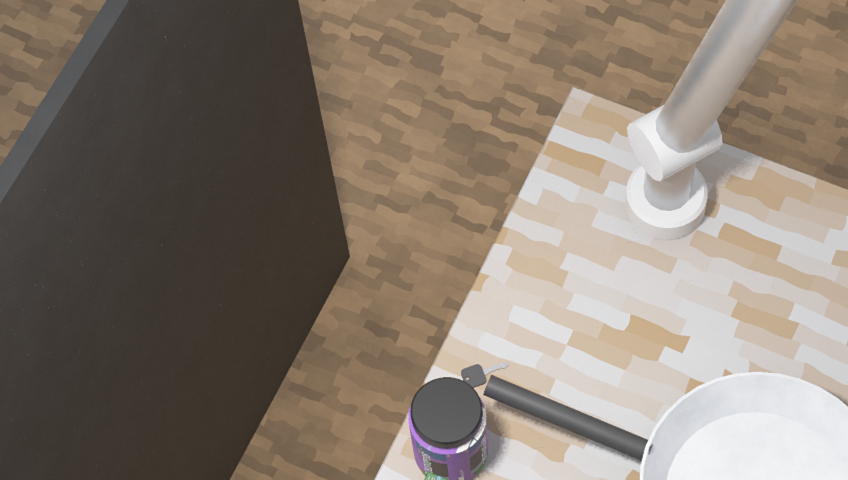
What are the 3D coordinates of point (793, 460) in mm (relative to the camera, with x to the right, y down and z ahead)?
(367, 219, 1861)

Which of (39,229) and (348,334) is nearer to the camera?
(39,229)

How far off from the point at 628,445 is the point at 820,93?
48.58 inches

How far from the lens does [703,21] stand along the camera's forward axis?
117.38 inches

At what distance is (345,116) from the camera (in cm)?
293.9

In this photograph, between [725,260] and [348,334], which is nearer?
[725,260]

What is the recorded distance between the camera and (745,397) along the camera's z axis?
1.875 metres

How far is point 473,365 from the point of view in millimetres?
1925

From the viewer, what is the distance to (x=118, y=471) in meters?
2.240

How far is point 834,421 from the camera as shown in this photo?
6.079 ft

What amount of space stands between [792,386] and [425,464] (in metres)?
0.372

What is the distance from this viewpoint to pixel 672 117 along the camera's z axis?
5.799 ft

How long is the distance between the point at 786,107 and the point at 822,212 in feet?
3.105

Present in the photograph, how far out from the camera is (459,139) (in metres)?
2.910

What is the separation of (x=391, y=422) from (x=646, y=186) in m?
0.875

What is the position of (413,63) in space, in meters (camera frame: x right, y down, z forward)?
(-0.017, -0.280, 2.975)

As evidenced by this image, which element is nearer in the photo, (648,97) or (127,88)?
(127,88)
